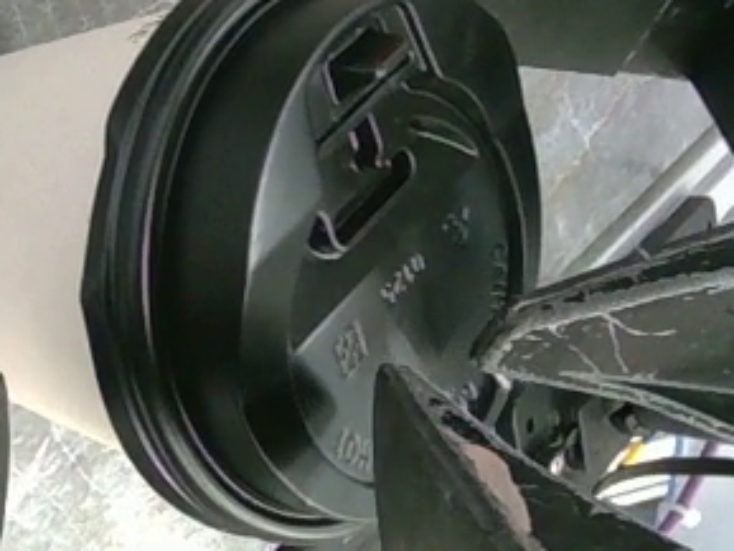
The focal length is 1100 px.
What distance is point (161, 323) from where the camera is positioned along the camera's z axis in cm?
13.6

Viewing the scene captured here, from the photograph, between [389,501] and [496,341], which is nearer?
[389,501]

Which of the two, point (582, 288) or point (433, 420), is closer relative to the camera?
point (433, 420)

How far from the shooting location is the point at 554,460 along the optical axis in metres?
0.45

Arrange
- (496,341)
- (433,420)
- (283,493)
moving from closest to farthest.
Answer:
(433,420) < (283,493) < (496,341)

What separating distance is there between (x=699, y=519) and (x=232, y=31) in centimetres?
47.7

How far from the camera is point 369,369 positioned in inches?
6.11

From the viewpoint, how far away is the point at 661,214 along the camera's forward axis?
53.3cm

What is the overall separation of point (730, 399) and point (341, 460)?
0.228ft

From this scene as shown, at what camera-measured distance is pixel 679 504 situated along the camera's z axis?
0.57 metres

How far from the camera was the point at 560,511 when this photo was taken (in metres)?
0.10

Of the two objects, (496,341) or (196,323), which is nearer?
(196,323)

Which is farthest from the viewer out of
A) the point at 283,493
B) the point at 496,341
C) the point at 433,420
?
the point at 496,341

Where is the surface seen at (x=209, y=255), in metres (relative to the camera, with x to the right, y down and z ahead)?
(-0.020, -0.003, 0.134)

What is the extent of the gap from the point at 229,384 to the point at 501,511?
0.159 ft

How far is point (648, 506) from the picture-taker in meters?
0.55

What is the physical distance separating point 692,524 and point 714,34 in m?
0.41

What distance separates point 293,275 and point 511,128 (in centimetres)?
5.7

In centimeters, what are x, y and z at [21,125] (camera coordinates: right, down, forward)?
(-5.0, -2.2, 15.4)

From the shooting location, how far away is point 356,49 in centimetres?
14.9

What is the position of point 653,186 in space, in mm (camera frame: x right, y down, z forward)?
(128, -41, 525)

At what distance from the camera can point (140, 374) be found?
0.441 feet

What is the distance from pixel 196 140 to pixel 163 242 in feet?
0.04
